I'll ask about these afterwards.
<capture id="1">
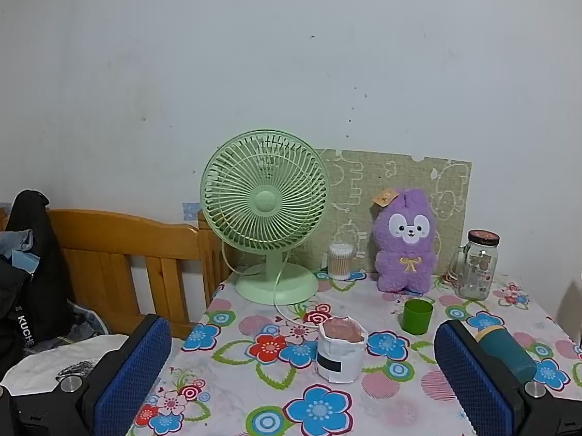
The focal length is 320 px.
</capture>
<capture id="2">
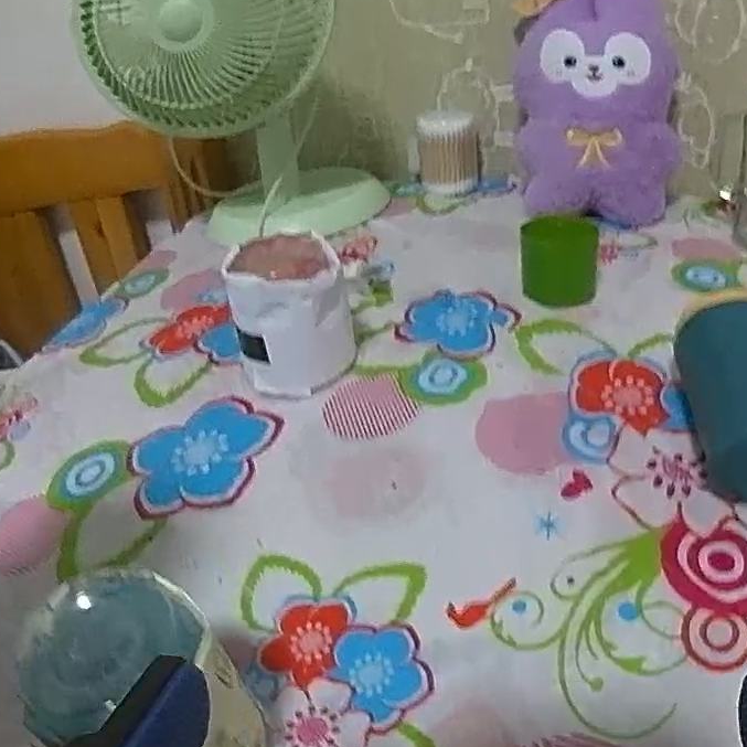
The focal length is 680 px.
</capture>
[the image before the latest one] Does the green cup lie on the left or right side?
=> right
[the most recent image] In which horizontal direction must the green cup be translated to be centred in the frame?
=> left
